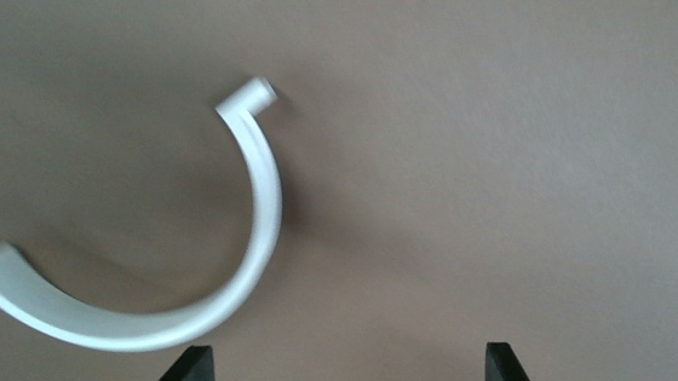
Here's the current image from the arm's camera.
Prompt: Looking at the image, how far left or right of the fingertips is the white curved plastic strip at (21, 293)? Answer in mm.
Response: Approximately 178 millimetres left.

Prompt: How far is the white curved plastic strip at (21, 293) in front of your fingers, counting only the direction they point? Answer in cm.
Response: It's 7.8 centimetres.

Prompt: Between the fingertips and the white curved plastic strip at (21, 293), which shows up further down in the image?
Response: In the image, the fingertips appear further down.

